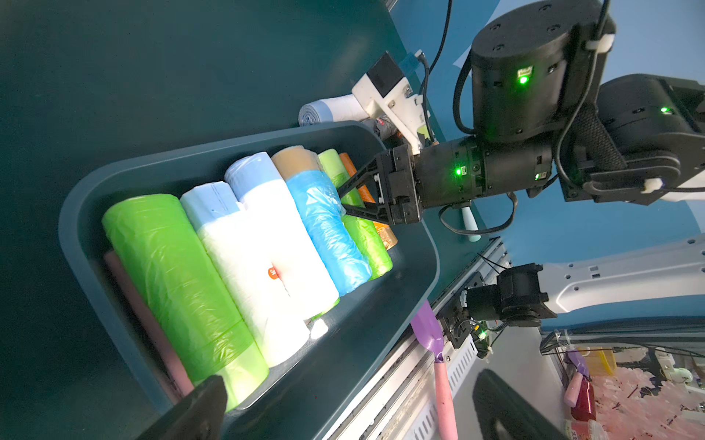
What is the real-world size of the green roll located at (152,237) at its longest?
143 mm.

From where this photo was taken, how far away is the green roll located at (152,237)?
158 mm.

